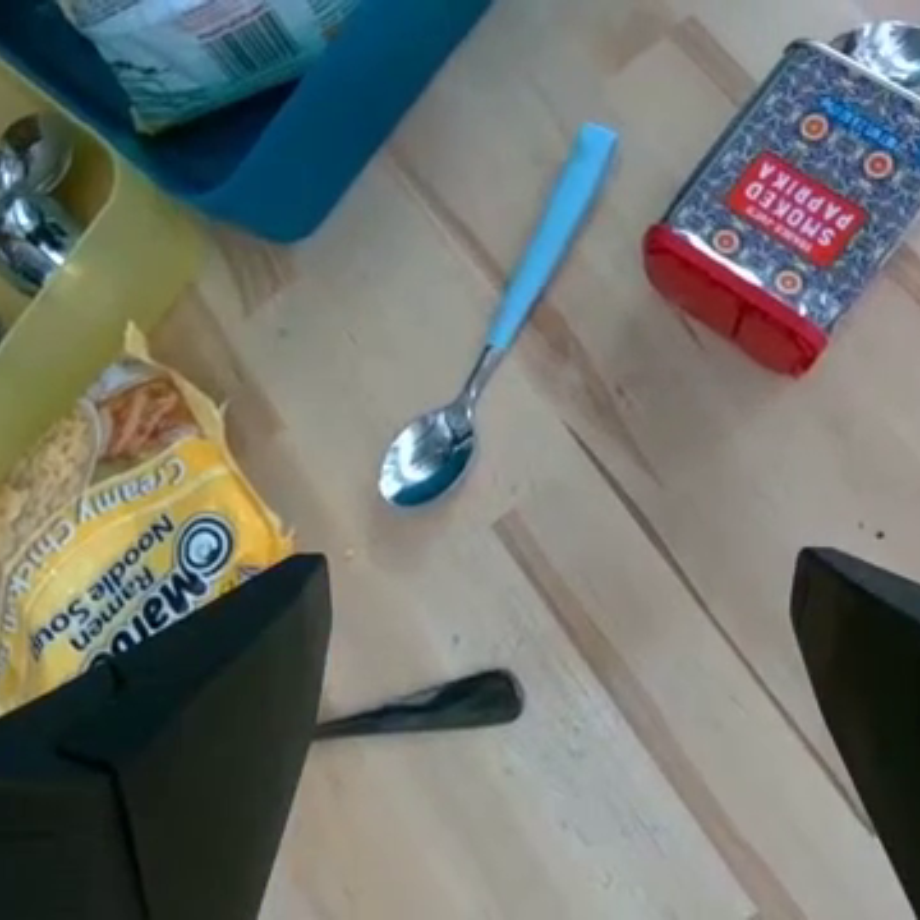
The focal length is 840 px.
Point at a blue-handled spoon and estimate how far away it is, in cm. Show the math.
Location: (422, 463)
Edges: (399, 505), (618, 142)
Size in pixels = sqrt((618 - 399)^2 + (505 - 142)^2) = 424 px
Physical size: about 15.3 cm
Depth = focal length * physical size / size in pixels = 840 * 15.3 / 424 = 30.3 cm
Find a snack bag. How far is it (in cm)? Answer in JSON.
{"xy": [123, 527], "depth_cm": 29.1}
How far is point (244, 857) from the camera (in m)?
0.080
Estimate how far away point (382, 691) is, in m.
0.306
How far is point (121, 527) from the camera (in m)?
0.291
